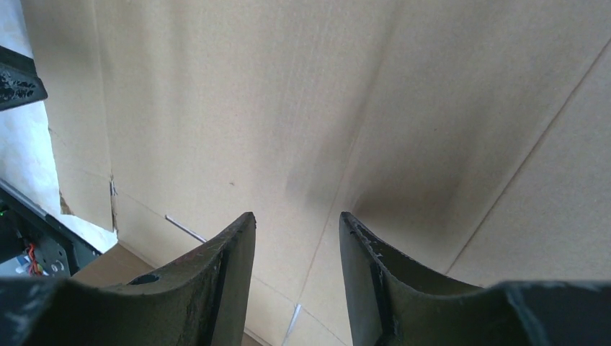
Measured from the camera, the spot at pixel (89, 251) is 0.33 metres away.
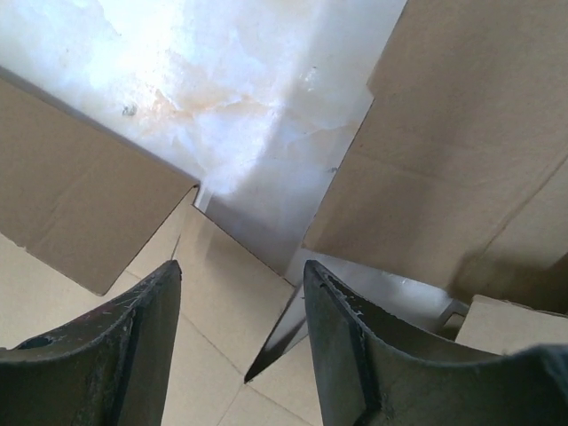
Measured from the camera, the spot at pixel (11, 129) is 0.15 metres away.
